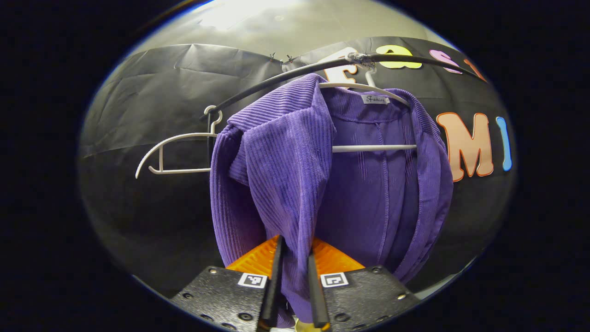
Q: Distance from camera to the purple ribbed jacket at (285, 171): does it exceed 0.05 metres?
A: yes
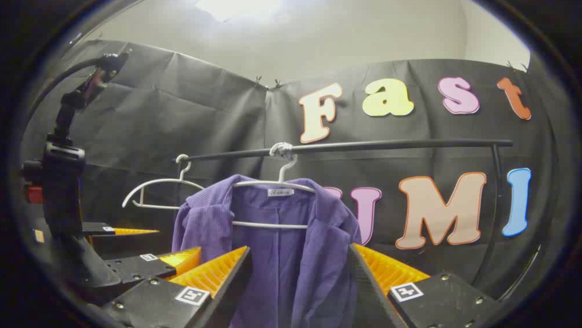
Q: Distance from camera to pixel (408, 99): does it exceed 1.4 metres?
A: no
